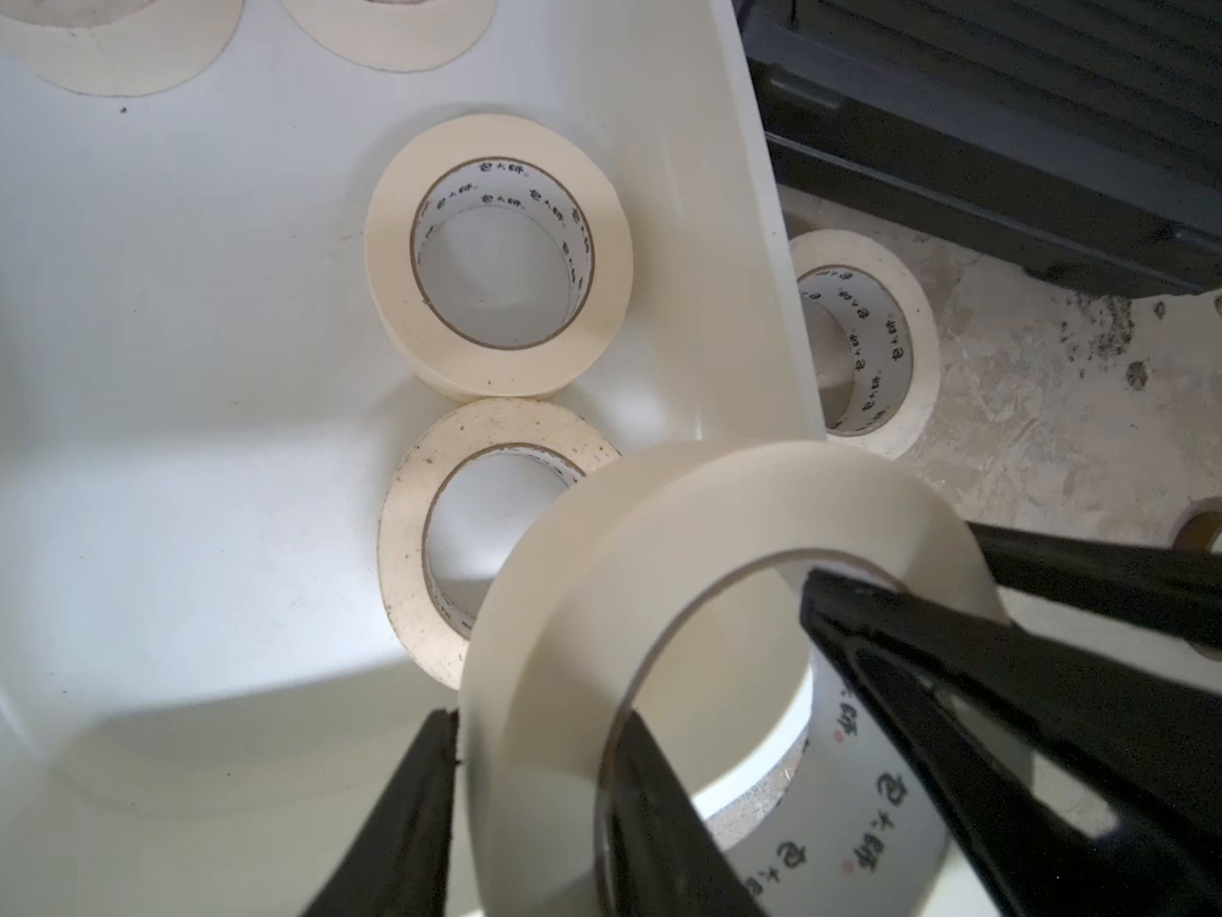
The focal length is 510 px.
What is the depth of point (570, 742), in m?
0.075
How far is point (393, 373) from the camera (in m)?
0.245
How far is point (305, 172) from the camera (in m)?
0.243
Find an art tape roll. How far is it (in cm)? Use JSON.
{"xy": [489, 160], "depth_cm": 22.4}
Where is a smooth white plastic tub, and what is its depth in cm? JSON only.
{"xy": [122, 695], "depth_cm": 21.4}
